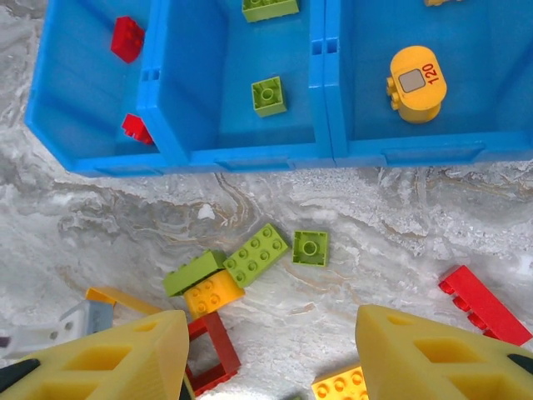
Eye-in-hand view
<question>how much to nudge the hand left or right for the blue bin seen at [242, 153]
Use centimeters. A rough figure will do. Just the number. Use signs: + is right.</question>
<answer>-2</answer>
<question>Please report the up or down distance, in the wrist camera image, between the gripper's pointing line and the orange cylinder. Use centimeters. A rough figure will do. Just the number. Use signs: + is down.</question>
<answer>-4</answer>
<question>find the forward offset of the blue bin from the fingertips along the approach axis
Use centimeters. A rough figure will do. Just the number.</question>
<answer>22</answer>
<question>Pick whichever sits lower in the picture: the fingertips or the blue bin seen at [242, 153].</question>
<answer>the fingertips</answer>
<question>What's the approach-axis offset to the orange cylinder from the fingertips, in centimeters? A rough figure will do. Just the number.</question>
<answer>23</answer>
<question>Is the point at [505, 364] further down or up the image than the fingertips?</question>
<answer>down</answer>
